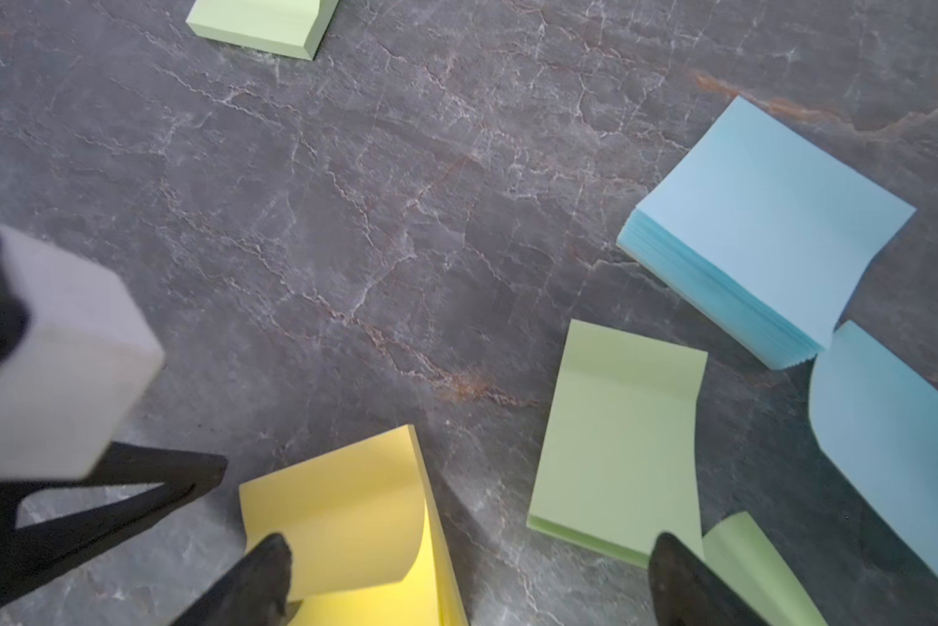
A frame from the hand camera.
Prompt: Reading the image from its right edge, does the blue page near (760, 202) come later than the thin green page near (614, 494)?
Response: no

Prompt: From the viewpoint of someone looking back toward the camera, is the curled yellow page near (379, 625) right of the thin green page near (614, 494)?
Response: yes

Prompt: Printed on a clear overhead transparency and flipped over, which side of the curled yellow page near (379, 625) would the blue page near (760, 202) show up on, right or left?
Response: left

